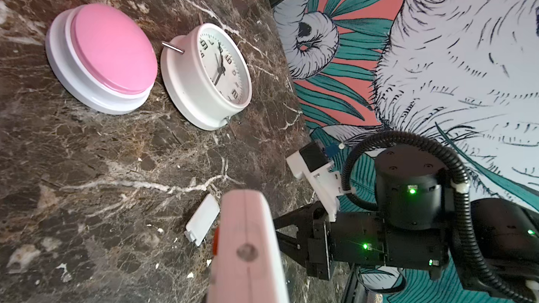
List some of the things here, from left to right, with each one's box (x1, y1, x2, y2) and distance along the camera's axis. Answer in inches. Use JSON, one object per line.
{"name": "pink push button", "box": [70, 4, 158, 96], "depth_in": 8.0}
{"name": "white alarm clock", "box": [160, 23, 252, 130], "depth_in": 10.3}

